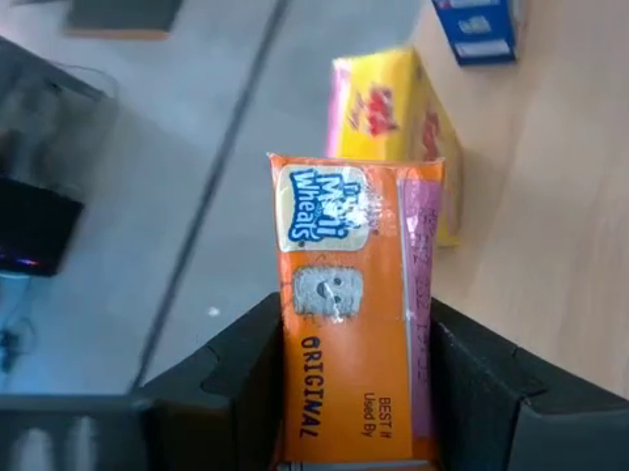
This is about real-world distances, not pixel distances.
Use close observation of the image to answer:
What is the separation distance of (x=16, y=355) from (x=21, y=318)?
0.707ft

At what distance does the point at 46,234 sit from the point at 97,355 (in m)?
0.779

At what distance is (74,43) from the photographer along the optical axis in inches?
121.05

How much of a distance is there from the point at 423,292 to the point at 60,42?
3.951 metres

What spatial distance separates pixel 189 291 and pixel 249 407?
1.886 metres

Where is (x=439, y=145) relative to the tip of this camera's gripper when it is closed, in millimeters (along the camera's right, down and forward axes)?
(61, -71, 133)

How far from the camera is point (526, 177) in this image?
10.65 inches

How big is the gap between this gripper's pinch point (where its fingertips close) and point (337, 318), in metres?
0.027

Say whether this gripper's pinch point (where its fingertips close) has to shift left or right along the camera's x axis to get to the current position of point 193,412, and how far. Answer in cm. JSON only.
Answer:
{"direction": "left", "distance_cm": 2.3}

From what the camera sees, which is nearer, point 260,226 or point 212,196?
point 260,226

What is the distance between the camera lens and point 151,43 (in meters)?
2.538

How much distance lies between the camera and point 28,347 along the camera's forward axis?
2436mm

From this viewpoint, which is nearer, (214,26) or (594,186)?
(594,186)

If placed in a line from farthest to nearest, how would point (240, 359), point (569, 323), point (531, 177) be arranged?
point (531, 177) → point (569, 323) → point (240, 359)

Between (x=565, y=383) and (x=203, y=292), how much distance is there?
72.24 inches

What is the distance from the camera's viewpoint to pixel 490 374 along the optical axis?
65 millimetres

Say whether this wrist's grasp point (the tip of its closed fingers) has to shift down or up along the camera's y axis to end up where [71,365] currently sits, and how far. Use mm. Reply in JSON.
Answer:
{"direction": "down", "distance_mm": 659}

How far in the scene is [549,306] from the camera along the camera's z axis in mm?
246

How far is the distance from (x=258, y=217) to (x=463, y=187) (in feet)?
4.881

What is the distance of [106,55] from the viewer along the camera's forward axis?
2.784 metres

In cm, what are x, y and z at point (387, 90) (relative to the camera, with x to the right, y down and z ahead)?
(3.3, -6.6, 19.4)

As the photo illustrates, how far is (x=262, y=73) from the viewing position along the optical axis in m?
1.950

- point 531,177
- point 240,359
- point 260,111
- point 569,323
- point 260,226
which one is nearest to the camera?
point 240,359

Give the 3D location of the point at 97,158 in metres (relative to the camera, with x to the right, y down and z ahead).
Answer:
(-1.295, -0.458, 2.527)

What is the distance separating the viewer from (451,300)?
10.86 inches

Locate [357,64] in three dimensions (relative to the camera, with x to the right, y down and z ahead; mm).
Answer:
(21, -83, 206)

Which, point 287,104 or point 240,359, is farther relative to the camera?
point 287,104
